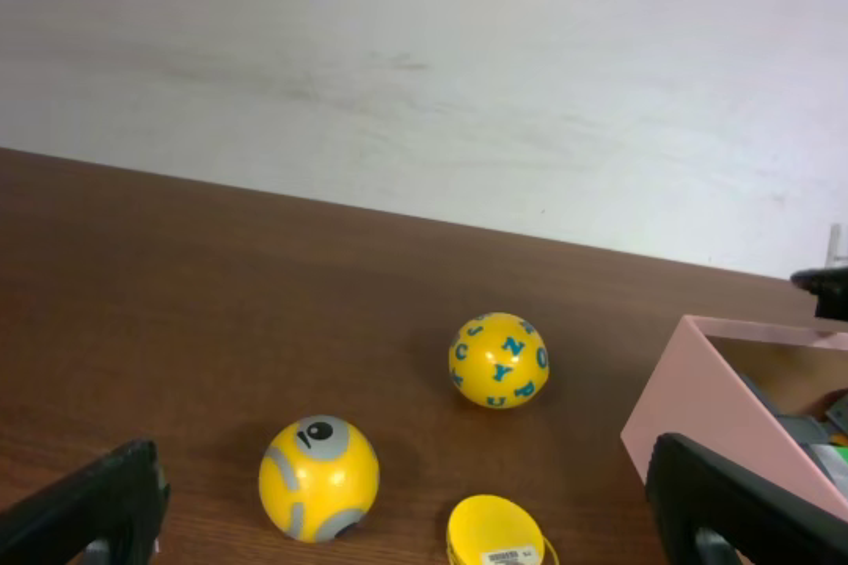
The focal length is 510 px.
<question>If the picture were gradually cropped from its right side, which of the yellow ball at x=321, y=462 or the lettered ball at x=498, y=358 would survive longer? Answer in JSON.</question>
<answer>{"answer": "the yellow ball"}</answer>
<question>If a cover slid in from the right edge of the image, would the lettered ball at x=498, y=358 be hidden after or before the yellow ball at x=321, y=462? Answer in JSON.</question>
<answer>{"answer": "before"}</answer>
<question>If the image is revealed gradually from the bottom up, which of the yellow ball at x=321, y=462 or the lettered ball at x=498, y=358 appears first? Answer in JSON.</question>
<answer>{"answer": "the yellow ball"}</answer>
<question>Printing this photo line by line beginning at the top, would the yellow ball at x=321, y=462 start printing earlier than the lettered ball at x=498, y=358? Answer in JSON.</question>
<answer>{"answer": "no"}</answer>
